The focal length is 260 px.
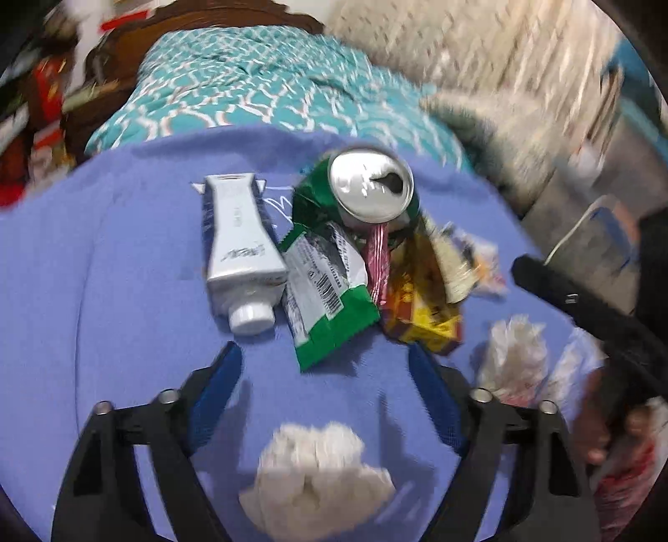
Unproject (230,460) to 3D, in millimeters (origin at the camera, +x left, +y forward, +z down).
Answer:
(55, 112, 102)

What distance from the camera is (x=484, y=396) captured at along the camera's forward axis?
0.068m

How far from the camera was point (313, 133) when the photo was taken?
0.318 meters

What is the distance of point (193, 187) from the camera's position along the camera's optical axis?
0.797 feet

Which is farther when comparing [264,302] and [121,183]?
[121,183]

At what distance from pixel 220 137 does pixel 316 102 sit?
45.1 cm

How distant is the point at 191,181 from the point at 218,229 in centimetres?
15.6

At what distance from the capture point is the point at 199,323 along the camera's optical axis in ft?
0.518

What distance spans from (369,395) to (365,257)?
9.2 cm

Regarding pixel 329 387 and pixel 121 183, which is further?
pixel 121 183

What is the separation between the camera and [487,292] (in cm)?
26.0

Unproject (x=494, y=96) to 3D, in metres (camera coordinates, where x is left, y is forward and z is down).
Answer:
(-0.594, 0.586, -0.659)

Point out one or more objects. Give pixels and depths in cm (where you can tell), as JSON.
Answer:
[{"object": "purple cloth", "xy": [125, 271], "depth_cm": 16.1}, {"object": "crushed green can", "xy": [372, 184], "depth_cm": 14.6}, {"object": "crumpled white tissue", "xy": [317, 475]}, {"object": "white tube", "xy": [242, 250], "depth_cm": 14.2}, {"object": "red-yellow packet", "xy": [422, 309], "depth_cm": 18.3}, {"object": "green wrapper", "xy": [326, 300], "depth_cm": 15.0}]

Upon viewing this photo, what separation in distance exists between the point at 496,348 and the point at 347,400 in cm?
11.9

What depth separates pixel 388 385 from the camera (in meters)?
0.166

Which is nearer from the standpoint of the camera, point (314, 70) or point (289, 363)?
point (289, 363)

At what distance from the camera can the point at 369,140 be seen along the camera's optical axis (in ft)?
1.300

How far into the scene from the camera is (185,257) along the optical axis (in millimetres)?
186
